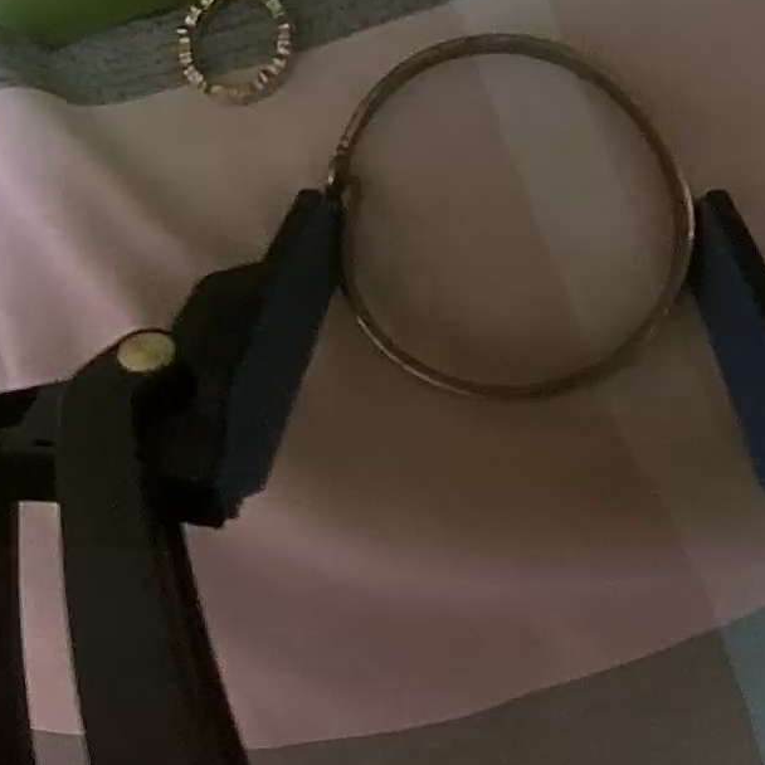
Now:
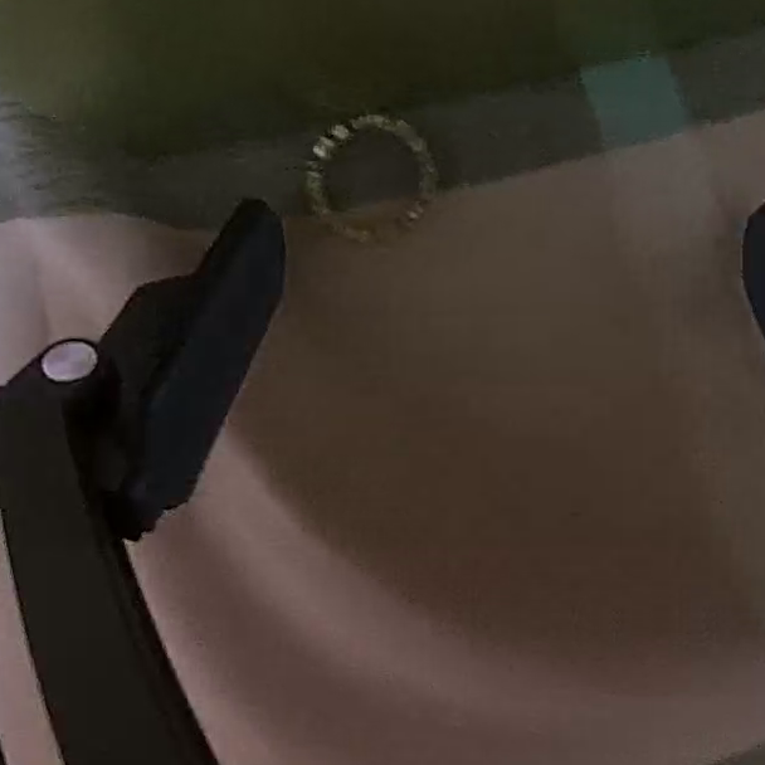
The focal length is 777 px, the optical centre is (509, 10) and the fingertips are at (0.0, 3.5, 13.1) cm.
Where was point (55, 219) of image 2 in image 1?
out of view
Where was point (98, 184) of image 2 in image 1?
[4, 66]
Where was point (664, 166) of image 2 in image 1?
[510, 10]
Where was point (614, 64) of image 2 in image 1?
out of view
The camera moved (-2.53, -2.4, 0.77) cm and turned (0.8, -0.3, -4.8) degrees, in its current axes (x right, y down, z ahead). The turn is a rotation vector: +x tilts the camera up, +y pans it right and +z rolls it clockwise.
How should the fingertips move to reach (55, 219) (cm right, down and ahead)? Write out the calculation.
In image 1: out of view, so can't triangulate
Depth ≈ 11.4 cm
Right of the camera ≈ -7.8 cm
Down from the camera ≈ 3.6 cm
From the fingertips = (right, down, depth) − fingertips = (-7.8, 3.6, 11.4) − (0.0, 3.5, 13.1) = (-7.8, 0.1, -1.7) cm
Would closing now pinch that exact spot? no
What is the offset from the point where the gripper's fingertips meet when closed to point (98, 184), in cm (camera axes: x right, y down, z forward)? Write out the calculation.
In image 1: (4, 66)
Lens distortion: too large to triangulate
Depth ≈ 11.5 cm
Right of the camera ≈ -6.9 cm
Down from the camera ≈ 2.9 cm
From the fingertips = (right, down, depth) − fingertips = (-6.9, 2.9, 11.5) − (0.0, 3.5, 13.1) = (-6.9, -0.6, -1.6) cm
Would closing now pinch that exact spot? no
